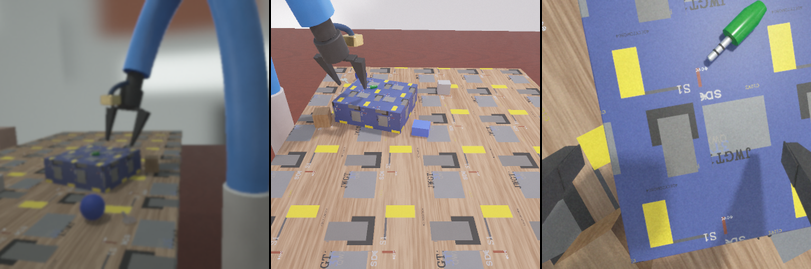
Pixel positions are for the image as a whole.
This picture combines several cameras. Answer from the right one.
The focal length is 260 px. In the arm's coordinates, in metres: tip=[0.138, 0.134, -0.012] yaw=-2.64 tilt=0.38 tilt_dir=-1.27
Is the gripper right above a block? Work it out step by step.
Block: pixel (601, 248)
Where the gripper would land: (682, 143)
Error right in the picture ≈ -0.048 m
Error up in the picture ≈ -0.063 m
Picture right, in the arm's axes = (cos(yaw), sin(yaw)) = (cos(-2.64), sin(-2.64)) = (-0.877, -0.481)
Picture up, in the arm's axes = (-sin(yaw), cos(yaw)) = (0.481, -0.877)
Move = error right × picture right + error up × picture up = -0.048 × (-0.877, -0.481) + (-0.063) × (0.481, -0.877) = (0.012, 0.078) m
New position = tip + move = (0.138, 0.134) + (0.012, 0.078) = (0.150, 0.212) m
Length of the move = √(0.012² + 0.078²) = 0.079 m
Lined up (within 0.02 m)? 0.079 ≥ 0.02, so no
